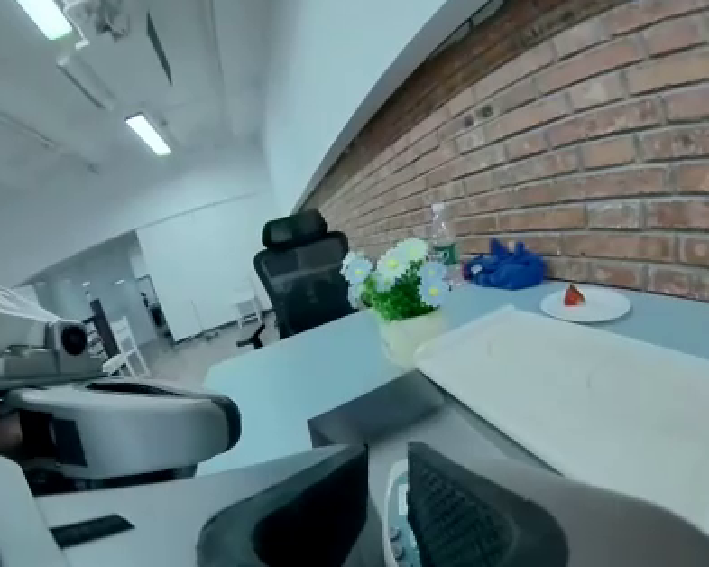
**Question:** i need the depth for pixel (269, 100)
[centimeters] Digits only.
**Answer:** 264.4

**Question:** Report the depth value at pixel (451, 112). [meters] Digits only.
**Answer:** 0.708

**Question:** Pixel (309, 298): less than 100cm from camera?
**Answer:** no

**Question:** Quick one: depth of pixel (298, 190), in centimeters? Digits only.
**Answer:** 248.2

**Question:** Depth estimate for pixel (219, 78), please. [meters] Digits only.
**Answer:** 2.633

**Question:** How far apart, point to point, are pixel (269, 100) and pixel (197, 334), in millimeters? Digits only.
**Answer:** 3617

